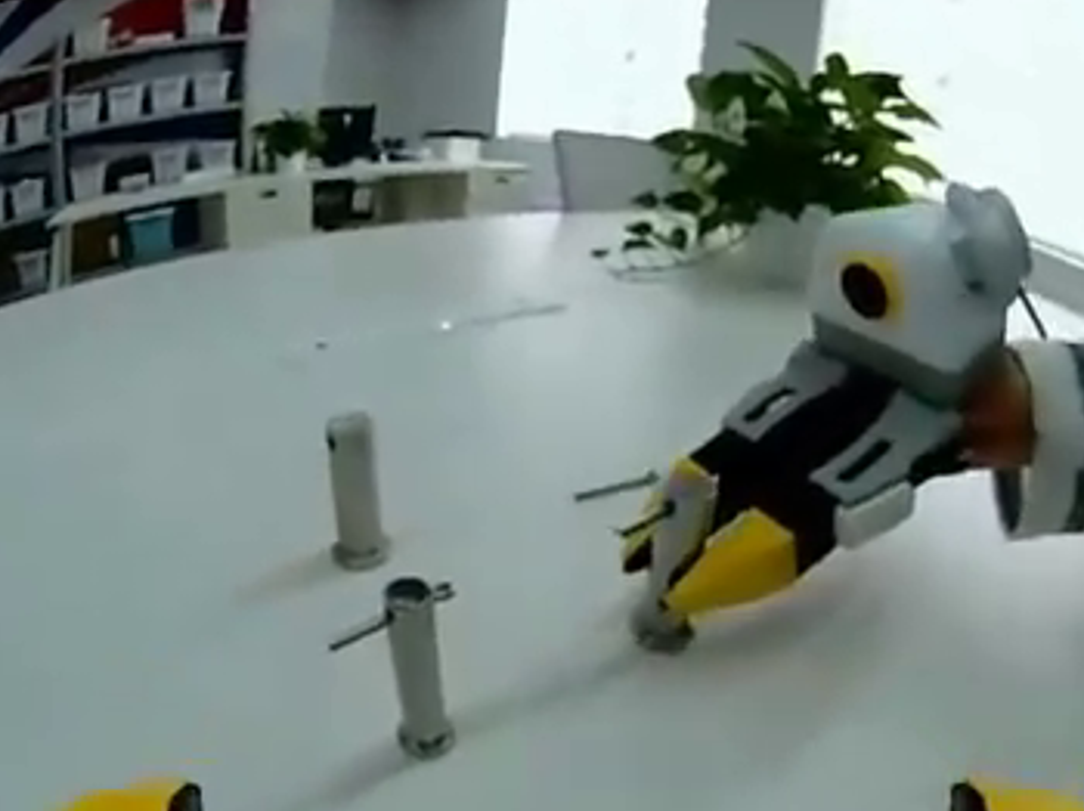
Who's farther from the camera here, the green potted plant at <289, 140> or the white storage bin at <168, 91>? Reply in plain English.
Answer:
The white storage bin is deeper.
